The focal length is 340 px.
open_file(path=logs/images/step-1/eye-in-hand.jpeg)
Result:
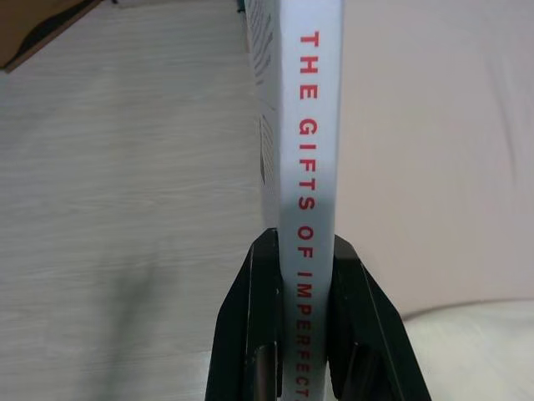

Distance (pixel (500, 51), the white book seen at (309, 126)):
494 mm
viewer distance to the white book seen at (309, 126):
66 mm
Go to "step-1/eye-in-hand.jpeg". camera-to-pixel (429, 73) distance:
415 mm
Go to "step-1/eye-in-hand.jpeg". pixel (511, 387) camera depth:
251 mm
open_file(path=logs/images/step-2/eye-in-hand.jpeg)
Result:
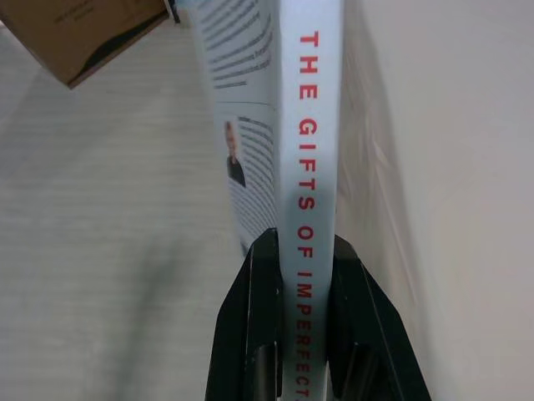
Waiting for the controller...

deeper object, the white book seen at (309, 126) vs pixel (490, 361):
Pixel (490, 361)
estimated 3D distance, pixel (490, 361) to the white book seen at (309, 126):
289 mm
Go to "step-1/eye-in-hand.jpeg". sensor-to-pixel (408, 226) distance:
320 mm
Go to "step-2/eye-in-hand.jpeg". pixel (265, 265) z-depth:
78 mm
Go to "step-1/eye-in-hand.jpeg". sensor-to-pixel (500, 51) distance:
430 mm
